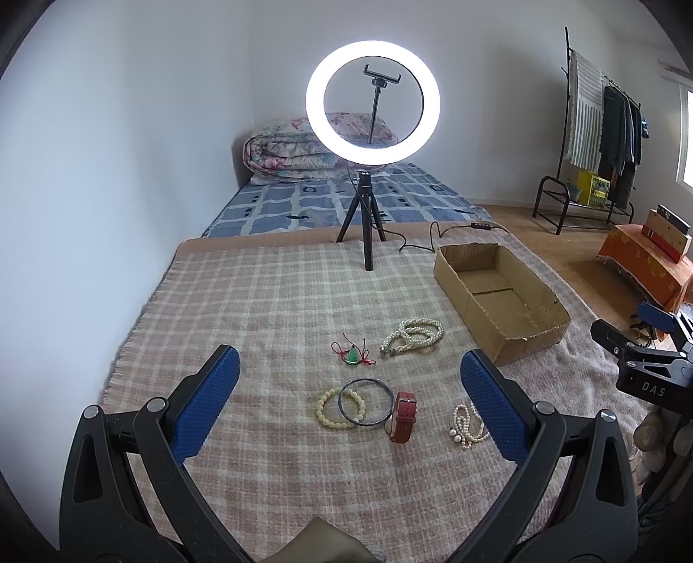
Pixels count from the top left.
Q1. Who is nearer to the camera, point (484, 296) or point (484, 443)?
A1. Between point (484, 296) and point (484, 443), the one closer to the camera is point (484, 443).

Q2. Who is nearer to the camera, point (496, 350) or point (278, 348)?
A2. Between point (496, 350) and point (278, 348), the one closer to the camera is point (496, 350).

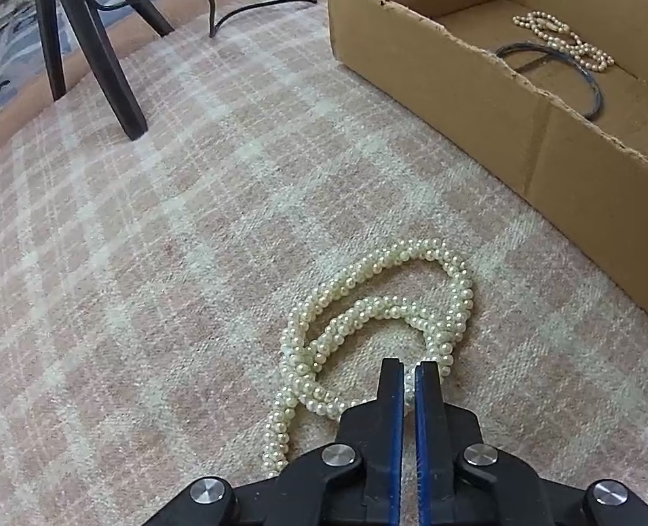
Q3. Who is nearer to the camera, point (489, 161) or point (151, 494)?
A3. Between point (489, 161) and point (151, 494), the one closer to the camera is point (151, 494).

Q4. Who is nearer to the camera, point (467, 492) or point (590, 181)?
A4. Between point (467, 492) and point (590, 181), the one closer to the camera is point (467, 492).

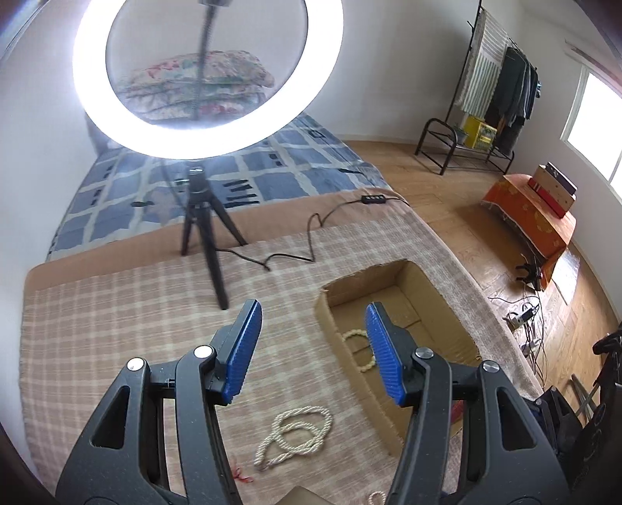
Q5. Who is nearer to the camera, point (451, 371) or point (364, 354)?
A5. Between point (451, 371) and point (364, 354), the one closer to the camera is point (451, 371).

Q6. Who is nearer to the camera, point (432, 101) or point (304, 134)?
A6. Between point (432, 101) and point (304, 134), the one closer to the camera is point (304, 134).

